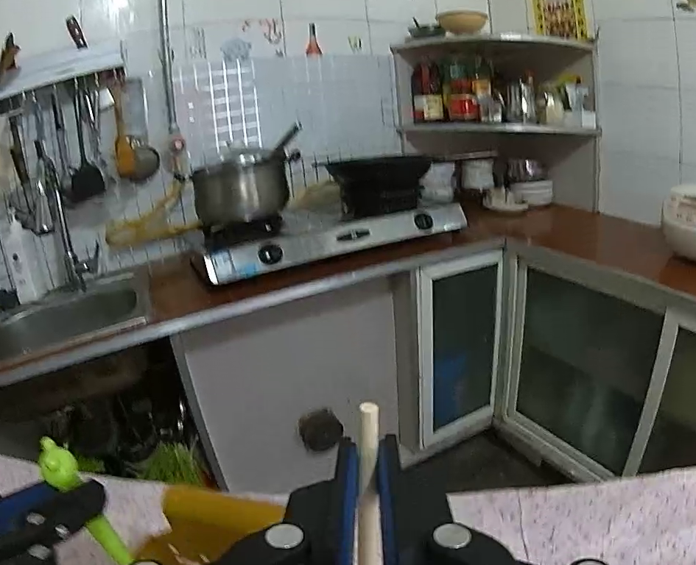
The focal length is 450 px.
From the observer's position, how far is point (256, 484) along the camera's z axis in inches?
43.76

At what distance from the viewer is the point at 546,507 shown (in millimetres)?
350

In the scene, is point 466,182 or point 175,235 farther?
point 466,182

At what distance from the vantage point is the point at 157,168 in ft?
4.203

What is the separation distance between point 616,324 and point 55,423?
1629 mm

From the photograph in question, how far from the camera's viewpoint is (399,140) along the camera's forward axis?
5.572 ft

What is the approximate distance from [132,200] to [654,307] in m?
1.434

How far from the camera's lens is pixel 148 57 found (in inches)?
46.66

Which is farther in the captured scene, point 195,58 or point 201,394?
point 195,58

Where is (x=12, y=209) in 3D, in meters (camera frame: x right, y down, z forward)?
(-1.003, -0.249, 1.076)

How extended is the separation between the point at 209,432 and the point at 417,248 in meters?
0.695

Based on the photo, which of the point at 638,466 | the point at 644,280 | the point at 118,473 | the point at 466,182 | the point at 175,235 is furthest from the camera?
the point at 466,182

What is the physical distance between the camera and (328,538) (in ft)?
0.244

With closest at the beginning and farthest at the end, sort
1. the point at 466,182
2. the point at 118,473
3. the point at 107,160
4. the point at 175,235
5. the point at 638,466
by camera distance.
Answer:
the point at 638,466, the point at 118,473, the point at 107,160, the point at 175,235, the point at 466,182

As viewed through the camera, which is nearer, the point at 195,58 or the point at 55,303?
the point at 55,303

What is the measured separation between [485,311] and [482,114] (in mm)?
718

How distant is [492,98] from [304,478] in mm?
1425

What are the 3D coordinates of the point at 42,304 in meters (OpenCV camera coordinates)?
(-0.863, 0.040, 1.068)

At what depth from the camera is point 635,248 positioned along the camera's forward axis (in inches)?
42.82

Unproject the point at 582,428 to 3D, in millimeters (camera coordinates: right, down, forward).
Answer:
(689, 417, 1152)

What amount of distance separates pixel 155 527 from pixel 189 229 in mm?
1143

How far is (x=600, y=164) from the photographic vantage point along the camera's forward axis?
1.462 m

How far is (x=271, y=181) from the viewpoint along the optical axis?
3.552 ft
